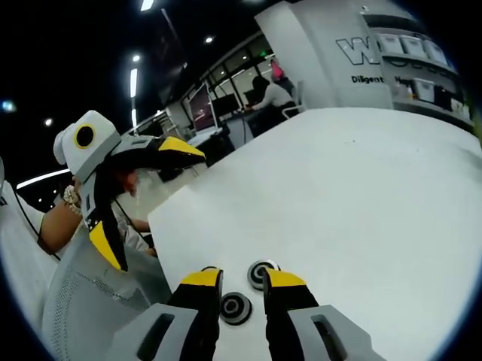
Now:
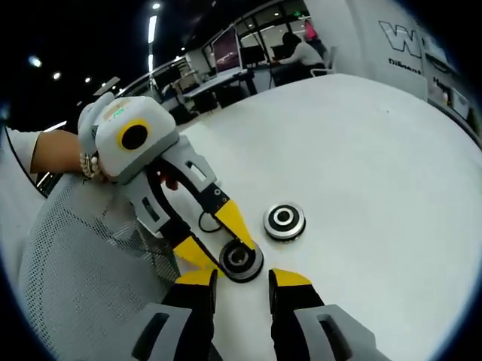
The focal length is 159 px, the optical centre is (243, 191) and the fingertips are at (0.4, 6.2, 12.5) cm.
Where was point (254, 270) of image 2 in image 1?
[244, 314]
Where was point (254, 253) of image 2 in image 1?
[243, 301]
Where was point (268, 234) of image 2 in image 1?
[253, 286]
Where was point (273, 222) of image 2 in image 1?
[255, 277]
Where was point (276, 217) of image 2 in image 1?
[256, 273]
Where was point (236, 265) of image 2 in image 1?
[230, 312]
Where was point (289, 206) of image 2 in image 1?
[267, 263]
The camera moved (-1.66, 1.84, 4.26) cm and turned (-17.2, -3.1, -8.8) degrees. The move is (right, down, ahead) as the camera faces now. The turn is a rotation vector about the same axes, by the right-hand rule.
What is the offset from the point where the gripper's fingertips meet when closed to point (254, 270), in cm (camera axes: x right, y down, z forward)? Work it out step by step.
Match in image 1: (244, 314)
Lens distortion: too large to triangulate
Depth by eye ≈ 12.7 cm
Right of the camera ≈ 1.0 cm
Down from the camera ≈ 6.9 cm
Offset = (right, down, depth) - fingertips = (1.0, 6.9, 12.7) - (0.4, 6.2, 12.5) = (0.6, 0.7, 0.2) cm
Between the fingers? yes
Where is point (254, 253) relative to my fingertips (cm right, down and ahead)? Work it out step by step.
Match in image 1: (243, 301)
Lens distortion: too large to triangulate
Depth by eye ≈ 13.6 cm
Right of the camera ≈ 1.0 cm
Down from the camera ≈ 5.6 cm
Offset = (right, down, depth) - fingertips = (1.0, 5.6, 13.6) - (0.4, 6.2, 12.5) = (0.6, -0.6, 1.1) cm
Between the fingers? maybe
